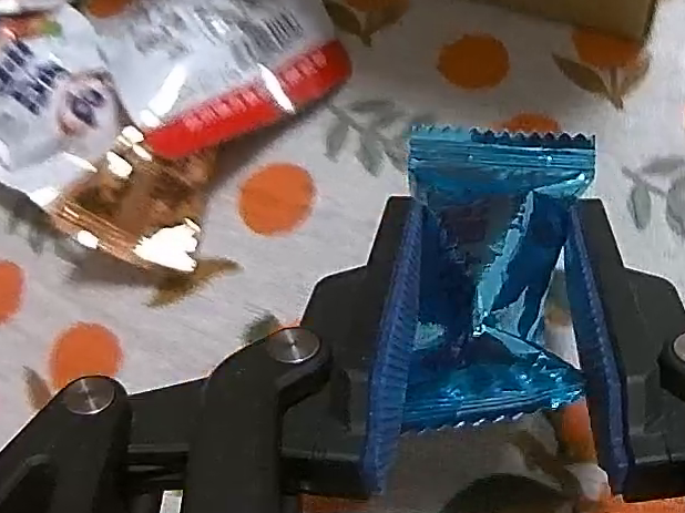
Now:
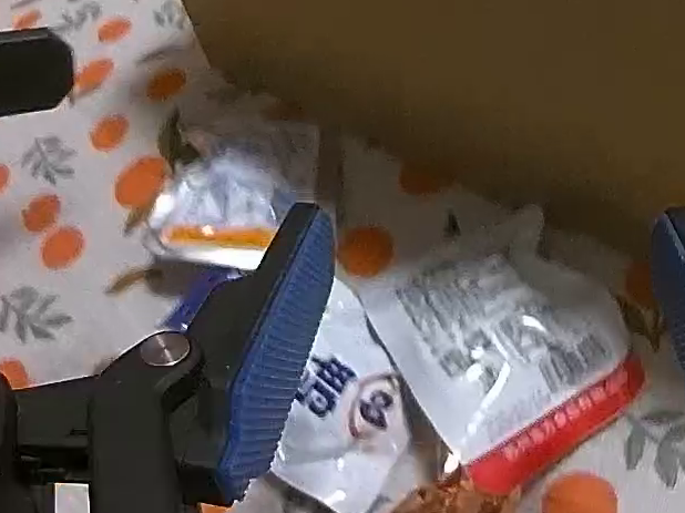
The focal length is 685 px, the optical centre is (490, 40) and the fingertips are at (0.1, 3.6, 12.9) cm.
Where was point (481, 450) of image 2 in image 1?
[160, 118]
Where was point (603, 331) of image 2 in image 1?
[296, 12]
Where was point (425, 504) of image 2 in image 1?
[99, 177]
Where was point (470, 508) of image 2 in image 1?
[146, 181]
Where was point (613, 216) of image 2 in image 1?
out of view
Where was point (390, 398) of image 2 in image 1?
[101, 97]
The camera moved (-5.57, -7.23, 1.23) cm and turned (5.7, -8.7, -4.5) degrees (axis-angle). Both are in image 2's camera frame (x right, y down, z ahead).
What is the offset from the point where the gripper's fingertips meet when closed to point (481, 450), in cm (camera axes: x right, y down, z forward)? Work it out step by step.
Match in image 1: (160, 118)
Lens distortion: too large to triangulate
Estimated depth: about 14.6 cm
Right of the camera: about -0.2 cm
Down from the camera: about 10.0 cm
Offset = (right, down, depth) - fingertips = (-0.2, 10.0, 14.6) - (0.1, 3.6, 12.9) = (-0.3, 6.4, 1.7) cm
Between the fingers? no
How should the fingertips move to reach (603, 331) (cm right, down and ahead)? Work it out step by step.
Match in image 1: (296, 12)
Lens distortion: too large to triangulate
Estimated depth: about 17.5 cm
Right of the camera: about 3.1 cm
Down from the camera: about 8.0 cm
Offset = (right, down, depth) - fingertips = (3.1, 8.0, 17.5) - (0.1, 3.6, 12.9) = (3.0, 4.4, 4.6) cm
Between the fingers? no
